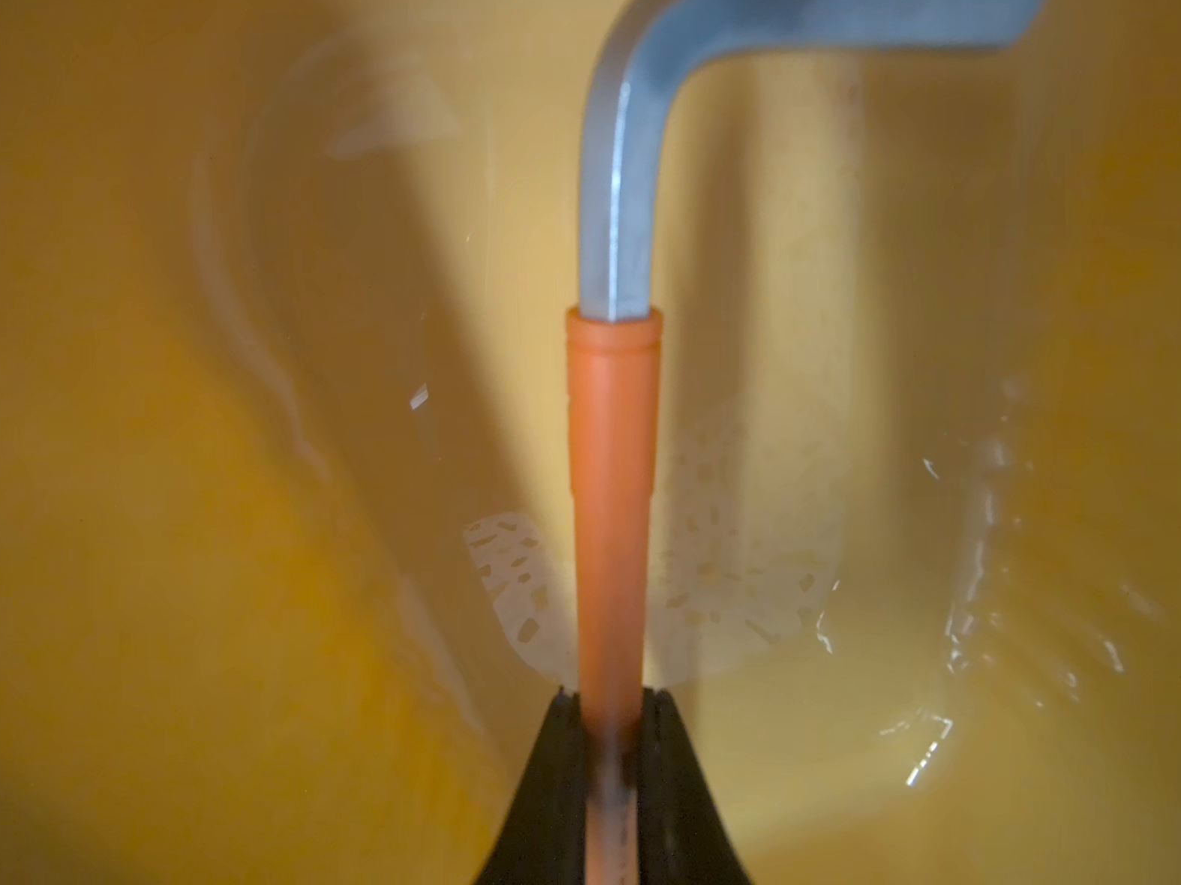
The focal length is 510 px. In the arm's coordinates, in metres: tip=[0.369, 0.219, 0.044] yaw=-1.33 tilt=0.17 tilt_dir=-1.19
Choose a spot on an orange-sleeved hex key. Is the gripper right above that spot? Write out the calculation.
Orange-sleeved hex key: at (611, 451)
Spot straight below the gripper: (618, 720)
Gap right in the picture ≈ -0.003 m
Gap up in the picture ≈ 0.058 m
Picture right, in the arm's axes = (cos(yaw), sin(yaw)) = (cos(-1.33), sin(-1.33)) = (0.238, -0.971)
Picture up, in the arm's axes = (-sin(yaw), cos(yaw)) = (0.971, 0.238)
Move = gap right × picture right + gap up × picture up = -0.003 × (0.238, -0.971) + 0.058 × (0.971, 0.238) = (0.056, 0.017) m
Goal = tip + move = (0.369, 0.219) + (0.056, 0.017) = (0.425, 0.236) m
Length of the move = √(0.056² + 0.017²) = 0.059 m
Lined up (within 0.02 m)? 0.059 ≥ 0.02, so no
